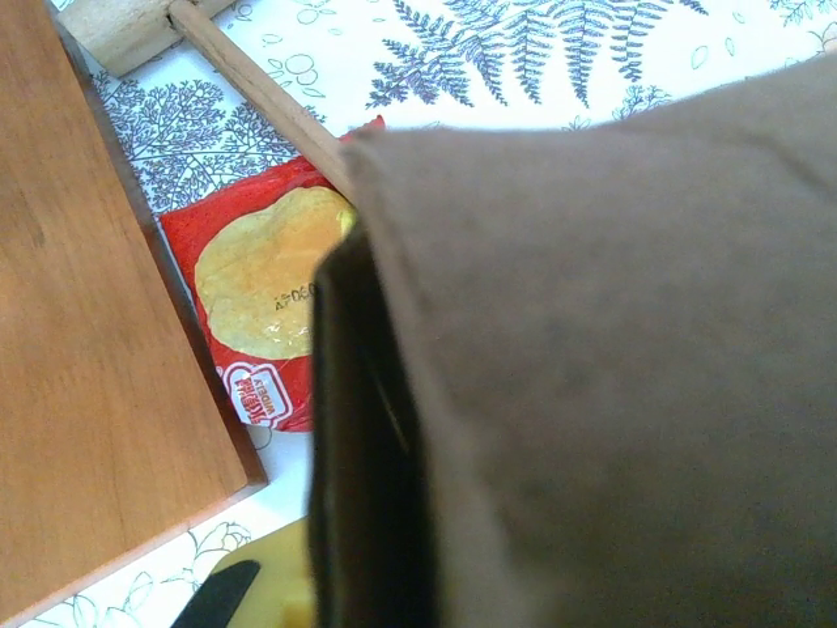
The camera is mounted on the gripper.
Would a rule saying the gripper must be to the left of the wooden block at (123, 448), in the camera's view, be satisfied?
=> no
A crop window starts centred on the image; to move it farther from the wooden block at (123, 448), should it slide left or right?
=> right
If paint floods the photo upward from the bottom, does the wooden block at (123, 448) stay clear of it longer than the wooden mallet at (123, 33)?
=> no
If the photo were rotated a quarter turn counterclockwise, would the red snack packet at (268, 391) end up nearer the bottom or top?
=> bottom
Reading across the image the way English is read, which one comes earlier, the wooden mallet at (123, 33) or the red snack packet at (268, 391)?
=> the wooden mallet
